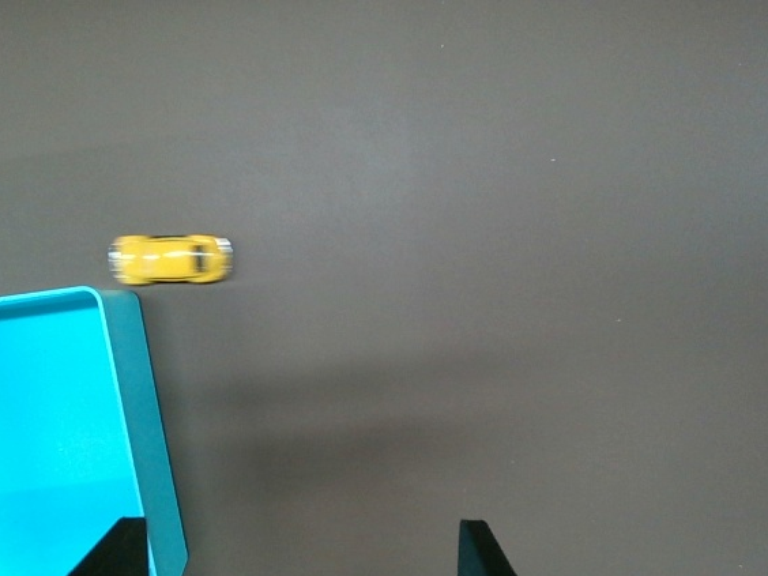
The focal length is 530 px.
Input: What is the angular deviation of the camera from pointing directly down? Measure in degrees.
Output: 6 deg
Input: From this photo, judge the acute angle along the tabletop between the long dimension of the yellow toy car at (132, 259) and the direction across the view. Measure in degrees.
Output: 1 deg
